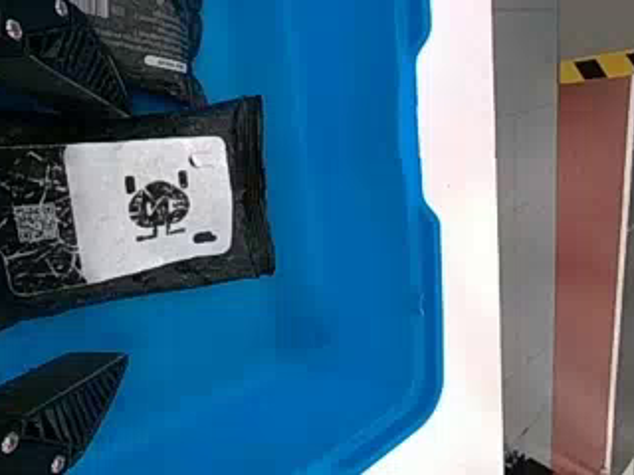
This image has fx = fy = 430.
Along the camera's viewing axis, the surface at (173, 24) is 17.8 centimetres out.
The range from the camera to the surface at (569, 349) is 258.4 centimetres.
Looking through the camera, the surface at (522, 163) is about 192.6 centimetres away.
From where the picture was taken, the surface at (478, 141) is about 37.0 centimetres away.
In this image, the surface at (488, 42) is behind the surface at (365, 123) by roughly 13.2 centimetres.
